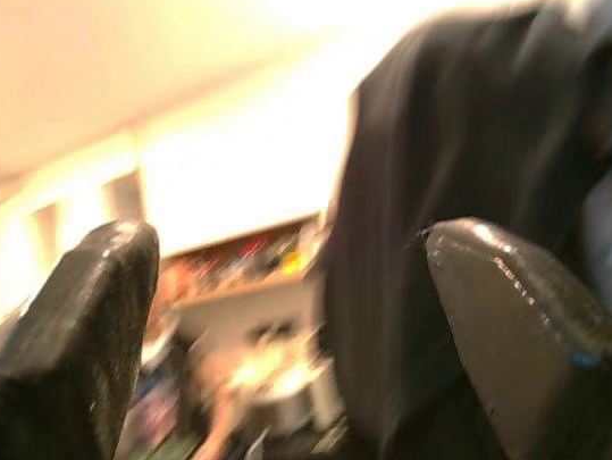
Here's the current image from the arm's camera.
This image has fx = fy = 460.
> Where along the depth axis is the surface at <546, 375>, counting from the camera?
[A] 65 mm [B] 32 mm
[A] 65 mm
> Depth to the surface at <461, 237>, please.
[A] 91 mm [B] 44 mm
[A] 91 mm
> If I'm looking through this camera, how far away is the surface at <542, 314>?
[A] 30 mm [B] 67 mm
[B] 67 mm
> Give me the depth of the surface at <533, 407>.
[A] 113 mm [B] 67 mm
[B] 67 mm
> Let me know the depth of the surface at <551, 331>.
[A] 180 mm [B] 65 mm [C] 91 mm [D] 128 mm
[B] 65 mm
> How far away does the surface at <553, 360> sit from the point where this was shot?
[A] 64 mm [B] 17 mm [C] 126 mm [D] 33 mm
[A] 64 mm
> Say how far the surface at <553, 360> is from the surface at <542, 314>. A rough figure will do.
6 mm.
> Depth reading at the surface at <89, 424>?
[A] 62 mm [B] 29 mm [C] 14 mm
[A] 62 mm
